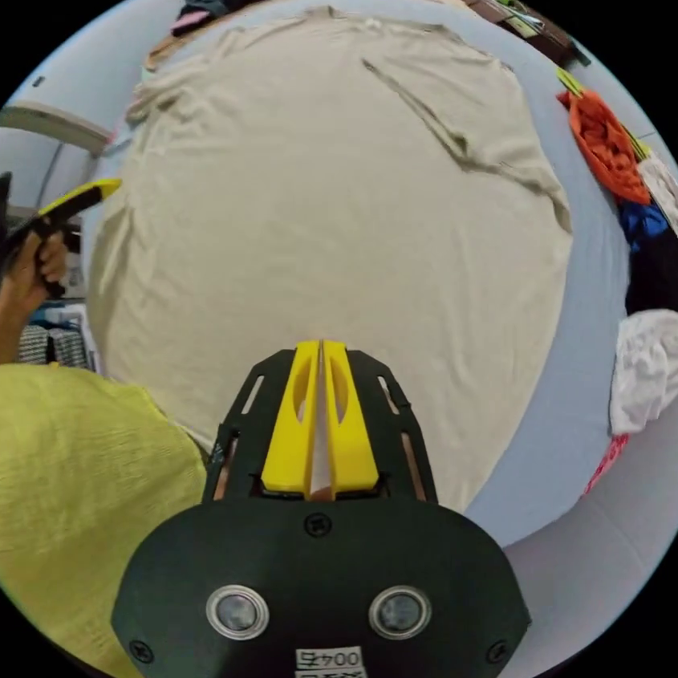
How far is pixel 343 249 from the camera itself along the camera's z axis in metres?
0.23

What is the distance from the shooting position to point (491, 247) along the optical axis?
0.22 m

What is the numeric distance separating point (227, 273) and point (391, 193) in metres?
0.21

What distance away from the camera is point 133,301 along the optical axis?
0.25 m

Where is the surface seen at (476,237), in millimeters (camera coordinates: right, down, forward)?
(161, -120, 220)

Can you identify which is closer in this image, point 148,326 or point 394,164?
point 394,164

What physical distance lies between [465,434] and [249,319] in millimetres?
310

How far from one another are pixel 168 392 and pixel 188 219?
251 mm

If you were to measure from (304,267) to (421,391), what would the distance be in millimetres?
194

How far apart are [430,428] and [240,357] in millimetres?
252

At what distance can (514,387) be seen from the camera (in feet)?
0.79

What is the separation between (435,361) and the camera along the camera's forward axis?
0.799 ft

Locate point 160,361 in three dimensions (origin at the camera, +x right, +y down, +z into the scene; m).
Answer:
(-0.261, 0.029, 0.262)

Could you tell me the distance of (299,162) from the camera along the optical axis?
22.0cm

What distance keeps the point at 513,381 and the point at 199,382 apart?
42.0cm

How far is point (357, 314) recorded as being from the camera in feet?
0.80

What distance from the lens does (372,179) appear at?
8.65 inches

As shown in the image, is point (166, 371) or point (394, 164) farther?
point (166, 371)

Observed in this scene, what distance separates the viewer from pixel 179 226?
236mm

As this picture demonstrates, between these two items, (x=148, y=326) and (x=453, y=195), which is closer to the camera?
(x=453, y=195)

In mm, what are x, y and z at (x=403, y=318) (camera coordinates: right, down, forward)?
(71, -23, 240)
